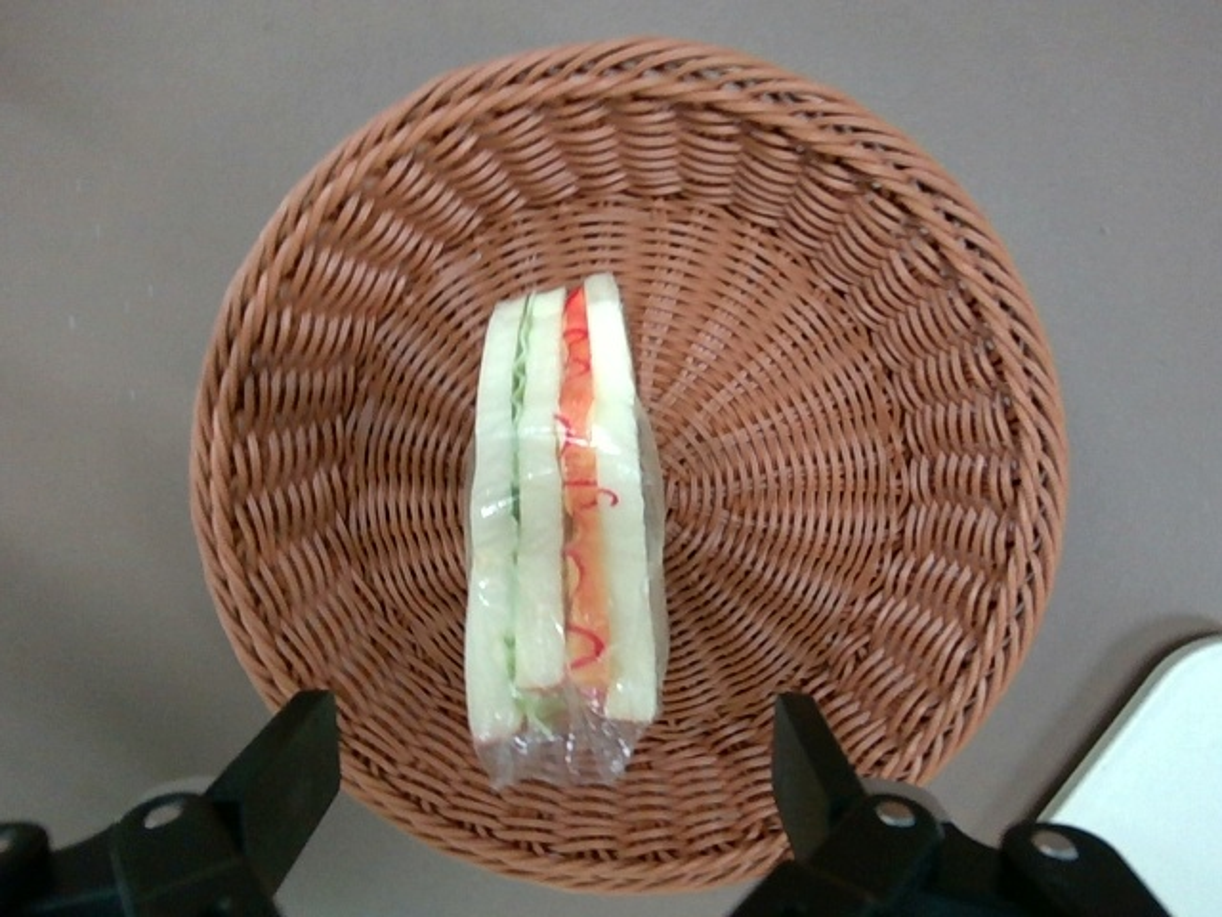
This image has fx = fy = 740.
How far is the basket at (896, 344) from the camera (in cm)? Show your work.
Real size ≈ 29.0 cm
Edge pixels: (250, 675), (1002, 247)
Apparent size = sqrt((1002 - 250)^2 + (675 - 247)^2) = 865 px
Depth = focal length * real size / apparent size = 740 * 29.0 / 865 = 24.8 cm
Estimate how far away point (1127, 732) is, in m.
0.309
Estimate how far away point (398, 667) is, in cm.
30.3
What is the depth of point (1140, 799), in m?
0.320
